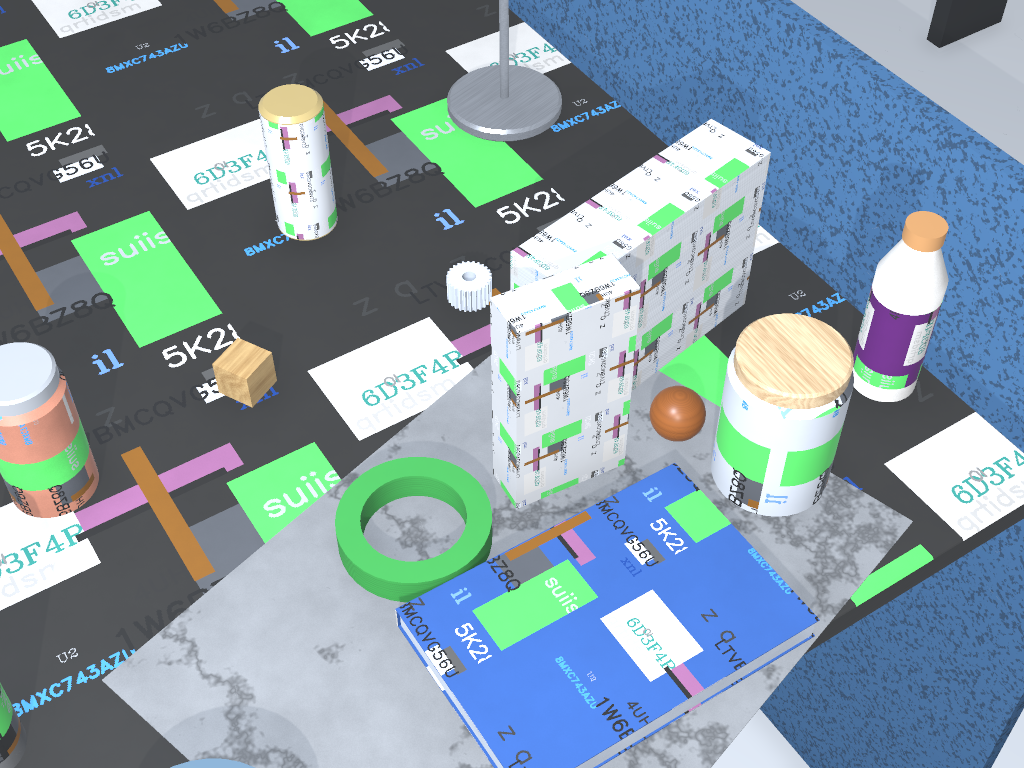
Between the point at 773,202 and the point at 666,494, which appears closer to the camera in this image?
the point at 666,494

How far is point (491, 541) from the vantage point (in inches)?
39.02

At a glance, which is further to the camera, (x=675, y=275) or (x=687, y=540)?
(x=675, y=275)

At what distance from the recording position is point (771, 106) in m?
1.326

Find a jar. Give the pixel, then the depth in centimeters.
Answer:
(41, 435), 94.5 centimeters

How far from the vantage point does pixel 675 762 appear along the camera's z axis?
88.1 centimetres

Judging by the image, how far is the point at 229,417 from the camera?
1.079 meters

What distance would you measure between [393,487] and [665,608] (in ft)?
0.720

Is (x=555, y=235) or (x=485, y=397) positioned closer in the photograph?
(x=555, y=235)

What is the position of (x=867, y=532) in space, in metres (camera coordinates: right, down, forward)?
(0.258, 0.108, 1.002)

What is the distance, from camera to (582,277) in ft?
2.996

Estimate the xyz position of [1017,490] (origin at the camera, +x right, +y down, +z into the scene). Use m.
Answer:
(0.377, 0.080, 1.029)

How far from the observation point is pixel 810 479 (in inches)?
38.58

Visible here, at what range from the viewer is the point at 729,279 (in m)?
1.113

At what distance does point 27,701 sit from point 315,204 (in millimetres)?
480

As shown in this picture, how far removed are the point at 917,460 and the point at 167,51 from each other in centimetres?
85.4

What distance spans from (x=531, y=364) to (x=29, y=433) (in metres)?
0.346

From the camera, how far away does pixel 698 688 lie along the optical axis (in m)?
0.893
